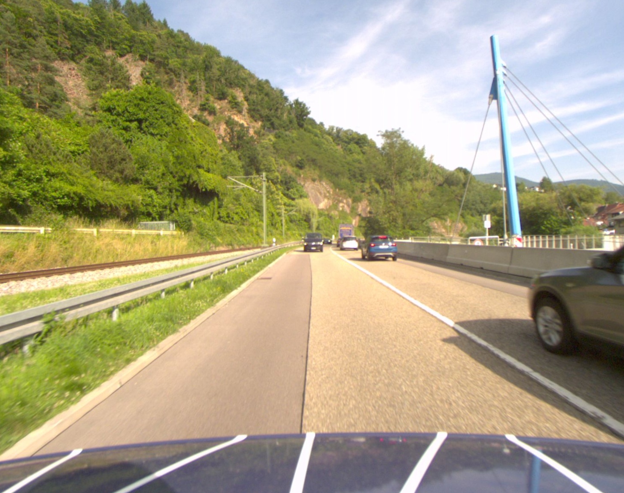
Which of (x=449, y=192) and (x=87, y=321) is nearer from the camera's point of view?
(x=87, y=321)

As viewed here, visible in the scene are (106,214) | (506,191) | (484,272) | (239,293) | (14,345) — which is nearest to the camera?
(14,345)

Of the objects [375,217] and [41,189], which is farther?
[375,217]

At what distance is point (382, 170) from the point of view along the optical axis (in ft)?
153

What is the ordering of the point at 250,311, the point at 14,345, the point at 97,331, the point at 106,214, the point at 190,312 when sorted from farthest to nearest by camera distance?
the point at 106,214 → the point at 250,311 → the point at 190,312 → the point at 97,331 → the point at 14,345

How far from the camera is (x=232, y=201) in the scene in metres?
64.1

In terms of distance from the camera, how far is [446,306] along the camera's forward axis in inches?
354

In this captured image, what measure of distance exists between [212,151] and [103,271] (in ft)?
122

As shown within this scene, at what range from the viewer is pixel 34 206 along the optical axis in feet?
78.0

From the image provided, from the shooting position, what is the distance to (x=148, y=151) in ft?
132

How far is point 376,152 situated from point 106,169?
3019cm

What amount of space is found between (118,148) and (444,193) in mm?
35260

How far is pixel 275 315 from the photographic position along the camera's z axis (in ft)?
27.0

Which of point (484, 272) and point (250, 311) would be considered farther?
point (484, 272)

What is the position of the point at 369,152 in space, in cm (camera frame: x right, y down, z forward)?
(668, -1087, 4464)

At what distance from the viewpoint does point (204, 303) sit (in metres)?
8.61

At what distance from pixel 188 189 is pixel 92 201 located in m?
19.3

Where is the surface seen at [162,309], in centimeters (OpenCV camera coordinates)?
(-302, 129, 791)

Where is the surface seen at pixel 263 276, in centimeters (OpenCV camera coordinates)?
(-199, 122, 1598)

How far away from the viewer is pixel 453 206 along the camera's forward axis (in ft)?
147

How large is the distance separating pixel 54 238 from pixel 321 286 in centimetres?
1588

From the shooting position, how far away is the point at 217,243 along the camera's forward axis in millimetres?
41763

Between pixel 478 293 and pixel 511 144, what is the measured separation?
22.2m
